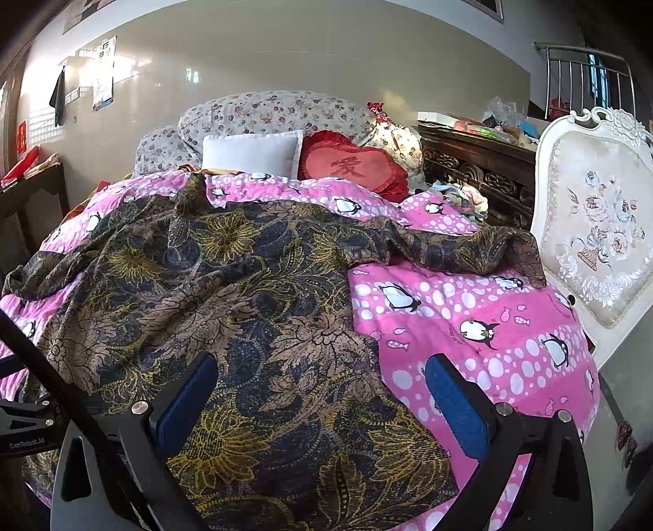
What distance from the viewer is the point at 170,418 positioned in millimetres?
62

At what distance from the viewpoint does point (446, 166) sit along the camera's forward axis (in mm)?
1038

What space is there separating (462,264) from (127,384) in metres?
0.421

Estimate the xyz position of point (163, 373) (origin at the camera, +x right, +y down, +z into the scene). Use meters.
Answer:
(-0.150, 0.087, 0.192)

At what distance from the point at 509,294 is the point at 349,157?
78.5 centimetres

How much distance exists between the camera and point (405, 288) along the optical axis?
322 mm

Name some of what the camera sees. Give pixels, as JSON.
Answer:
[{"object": "chair", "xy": [596, 221]}]

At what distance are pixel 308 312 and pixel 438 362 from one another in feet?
0.637

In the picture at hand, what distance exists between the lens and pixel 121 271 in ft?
0.909

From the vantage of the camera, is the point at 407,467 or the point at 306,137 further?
the point at 306,137

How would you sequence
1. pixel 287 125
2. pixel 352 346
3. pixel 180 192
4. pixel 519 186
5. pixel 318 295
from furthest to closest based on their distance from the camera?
1. pixel 287 125
2. pixel 519 186
3. pixel 180 192
4. pixel 318 295
5. pixel 352 346

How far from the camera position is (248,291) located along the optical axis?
12.15 inches

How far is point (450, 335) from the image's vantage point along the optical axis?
0.258 metres

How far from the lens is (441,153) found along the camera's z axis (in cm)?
104.9

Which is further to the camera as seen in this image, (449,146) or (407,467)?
(449,146)

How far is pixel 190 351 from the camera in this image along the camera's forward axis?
216 mm

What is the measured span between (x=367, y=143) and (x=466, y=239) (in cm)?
83.0

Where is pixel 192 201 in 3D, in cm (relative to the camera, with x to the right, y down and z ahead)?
(-21.4, -13.2, 36.1)
